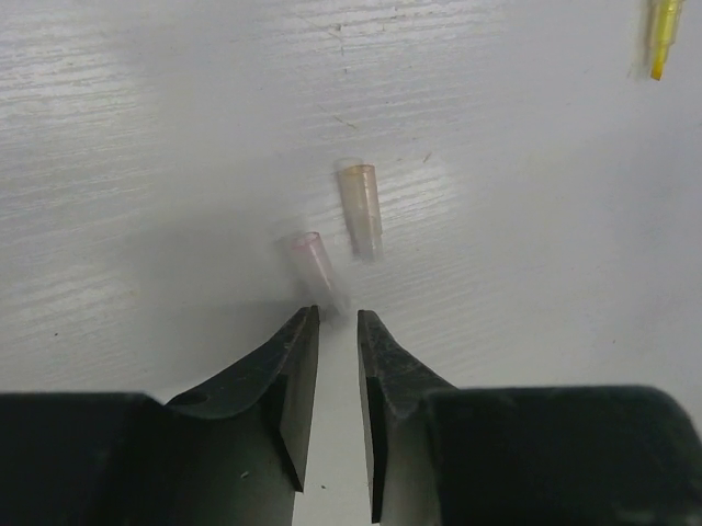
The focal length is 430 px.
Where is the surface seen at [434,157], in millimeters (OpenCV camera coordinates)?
(27, -38, 144)

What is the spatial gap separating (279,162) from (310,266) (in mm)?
36

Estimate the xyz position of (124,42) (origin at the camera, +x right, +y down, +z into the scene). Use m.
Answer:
(-0.057, -0.056, 0.105)

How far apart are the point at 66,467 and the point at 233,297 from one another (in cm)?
11.3

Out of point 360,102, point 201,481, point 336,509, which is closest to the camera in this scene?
point 201,481

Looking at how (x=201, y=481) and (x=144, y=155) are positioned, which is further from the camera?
(x=144, y=155)

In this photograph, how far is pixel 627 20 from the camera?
14.6cm

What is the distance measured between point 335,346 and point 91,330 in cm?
8.1

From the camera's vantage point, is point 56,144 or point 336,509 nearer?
point 56,144

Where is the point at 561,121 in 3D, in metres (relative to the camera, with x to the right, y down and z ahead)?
(0.075, -0.054, 0.154)

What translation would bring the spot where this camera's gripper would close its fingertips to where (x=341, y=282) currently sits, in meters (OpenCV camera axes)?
(0.001, -0.012, 0.002)

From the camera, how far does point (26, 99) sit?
0.104m

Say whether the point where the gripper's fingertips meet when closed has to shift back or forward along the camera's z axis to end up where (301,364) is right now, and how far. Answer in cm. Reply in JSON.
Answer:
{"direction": "back", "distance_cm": 5.4}

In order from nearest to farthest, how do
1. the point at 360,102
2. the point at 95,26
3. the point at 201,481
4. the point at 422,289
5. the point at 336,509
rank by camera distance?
the point at 201,481 < the point at 95,26 < the point at 360,102 < the point at 422,289 < the point at 336,509

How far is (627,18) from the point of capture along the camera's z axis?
0.146m

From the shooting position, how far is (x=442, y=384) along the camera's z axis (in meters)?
0.082

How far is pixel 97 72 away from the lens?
0.106 meters

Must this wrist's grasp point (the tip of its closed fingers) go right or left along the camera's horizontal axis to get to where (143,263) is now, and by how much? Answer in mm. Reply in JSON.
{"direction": "left", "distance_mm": 57}

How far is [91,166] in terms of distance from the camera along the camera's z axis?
0.114 m

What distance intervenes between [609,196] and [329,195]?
12.0 cm

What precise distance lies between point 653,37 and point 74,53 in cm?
18.4

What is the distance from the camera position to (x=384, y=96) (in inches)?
5.15

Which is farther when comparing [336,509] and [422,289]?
[336,509]

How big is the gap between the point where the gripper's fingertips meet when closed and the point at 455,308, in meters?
0.052

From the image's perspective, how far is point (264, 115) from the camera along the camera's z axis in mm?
122

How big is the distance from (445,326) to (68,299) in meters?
0.132

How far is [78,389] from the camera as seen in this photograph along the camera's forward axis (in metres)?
0.137
